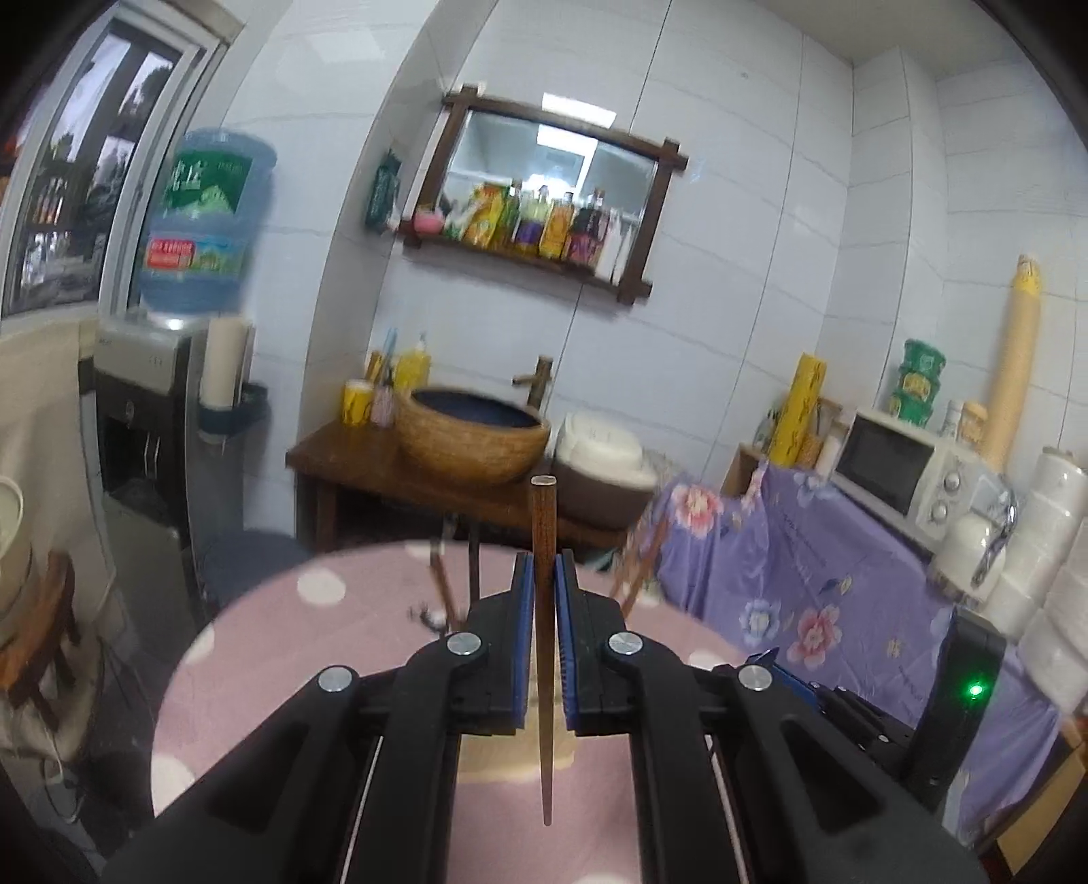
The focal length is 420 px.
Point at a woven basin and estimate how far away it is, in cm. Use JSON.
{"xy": [462, 434], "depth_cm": 85.5}
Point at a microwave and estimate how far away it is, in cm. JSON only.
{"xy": [901, 492], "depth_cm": 73.3}
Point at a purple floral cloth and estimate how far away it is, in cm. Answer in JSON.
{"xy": [787, 566], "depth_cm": 95.0}
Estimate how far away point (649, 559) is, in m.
0.35
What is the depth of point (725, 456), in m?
1.40
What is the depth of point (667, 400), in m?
1.32
